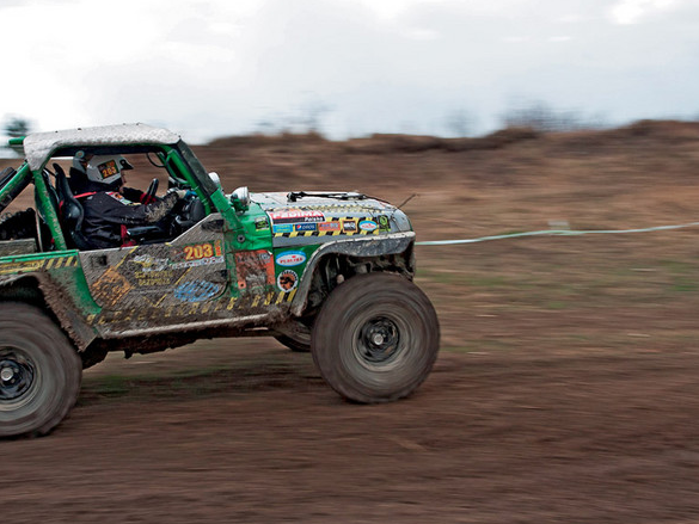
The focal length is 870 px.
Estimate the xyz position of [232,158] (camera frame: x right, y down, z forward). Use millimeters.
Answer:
(-2183, -1938, 16188)

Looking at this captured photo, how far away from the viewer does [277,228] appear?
6086 millimetres

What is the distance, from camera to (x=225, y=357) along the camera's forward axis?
25.9 feet

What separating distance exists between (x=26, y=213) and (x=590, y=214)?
1007 cm

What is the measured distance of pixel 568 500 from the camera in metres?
4.59

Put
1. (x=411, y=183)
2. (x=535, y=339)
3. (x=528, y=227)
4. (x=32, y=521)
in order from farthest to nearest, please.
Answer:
(x=411, y=183) → (x=528, y=227) → (x=535, y=339) → (x=32, y=521)

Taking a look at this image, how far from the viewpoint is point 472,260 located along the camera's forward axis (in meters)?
11.9

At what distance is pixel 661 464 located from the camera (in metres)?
5.07

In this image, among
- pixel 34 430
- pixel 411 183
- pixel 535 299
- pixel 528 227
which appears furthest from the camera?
pixel 411 183

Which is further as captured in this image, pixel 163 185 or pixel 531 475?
pixel 163 185

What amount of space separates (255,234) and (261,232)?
5 cm

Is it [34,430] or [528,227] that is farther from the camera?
[528,227]

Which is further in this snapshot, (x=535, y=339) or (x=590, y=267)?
(x=590, y=267)

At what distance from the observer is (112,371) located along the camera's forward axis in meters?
7.56

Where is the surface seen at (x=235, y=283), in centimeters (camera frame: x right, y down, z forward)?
(-79, 15, 603)

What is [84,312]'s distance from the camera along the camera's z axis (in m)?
5.76

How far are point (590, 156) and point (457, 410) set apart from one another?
464 inches

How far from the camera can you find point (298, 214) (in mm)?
6177

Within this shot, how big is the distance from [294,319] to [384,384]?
82 centimetres

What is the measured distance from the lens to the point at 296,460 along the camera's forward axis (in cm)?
521

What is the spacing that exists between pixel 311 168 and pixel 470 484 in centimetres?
1183

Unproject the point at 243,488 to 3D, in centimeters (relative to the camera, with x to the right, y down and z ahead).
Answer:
(-59, 125, 479)

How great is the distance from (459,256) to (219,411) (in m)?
6.41
